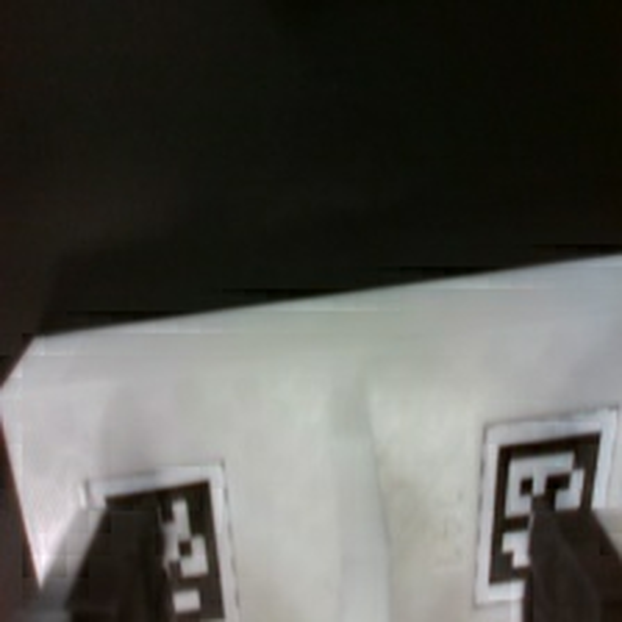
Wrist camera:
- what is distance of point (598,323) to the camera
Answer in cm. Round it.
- 8 centimetres
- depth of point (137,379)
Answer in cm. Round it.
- 8 centimetres
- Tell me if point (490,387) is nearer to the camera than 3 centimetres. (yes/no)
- no
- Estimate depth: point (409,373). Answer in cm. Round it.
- 8 centimetres
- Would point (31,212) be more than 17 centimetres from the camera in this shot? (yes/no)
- no
